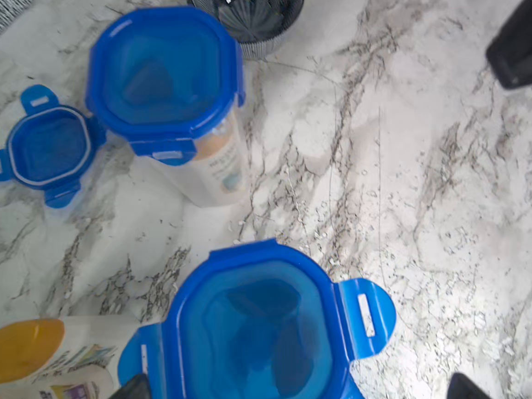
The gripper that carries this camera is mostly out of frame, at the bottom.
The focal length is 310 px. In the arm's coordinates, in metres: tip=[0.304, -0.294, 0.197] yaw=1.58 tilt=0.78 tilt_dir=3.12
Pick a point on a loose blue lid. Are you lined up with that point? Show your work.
Loose blue lid: pixel (48, 147)
Spot straight below the gripper: (288, 366)
Offset right in the picture ≈ -0.233 m
Offset up in the picture ≈ 0.170 m
Picture right, in the arm's axes = (cos(yaw), sin(yaw)) = (cos(1.58), sin(1.58)) = (-0.009, 1.000)
Picture up, in the arm's axes = (-sin(yaw), cos(yaw)) = (-1.000, -0.009)
Move = offset right × picture right + offset up × picture up = -0.233 × (-0.009, 1.000) + 0.170 × (-1.000, -0.009) = (-0.168, -0.235) m
Goal = tip + move = (0.304, -0.294) + (-0.168, -0.235) = (0.136, -0.529) m
Length of the move = √((-0.168)² + (-0.235)²) = 0.289 m
Lined up (within 0.02 m)? 0.289 ≥ 0.02, so no
